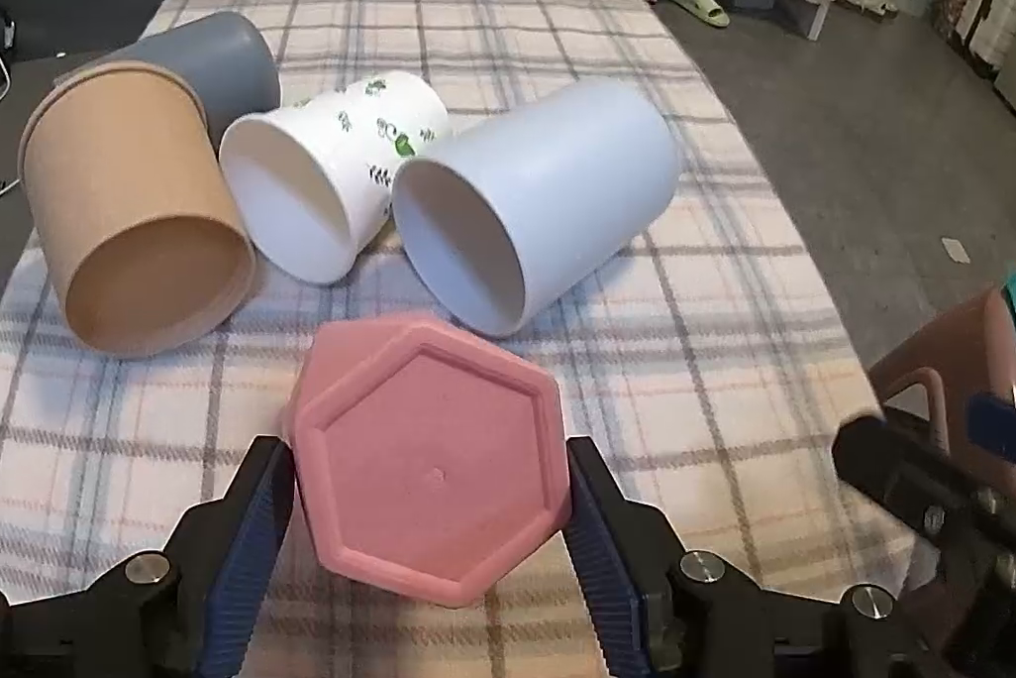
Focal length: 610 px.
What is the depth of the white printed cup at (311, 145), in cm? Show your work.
Real span ≈ 5.6 cm
Opposite edges: (266, 113), (389, 201)
Span in pixels = √((389 - 266)² + (201 - 113)²) = 151 px
Distance = focal length × real span / span in pixels = 610 × 5.6 / 151 = 22.6 cm
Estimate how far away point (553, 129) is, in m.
0.208
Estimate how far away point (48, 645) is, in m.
0.061
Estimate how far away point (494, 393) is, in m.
0.107
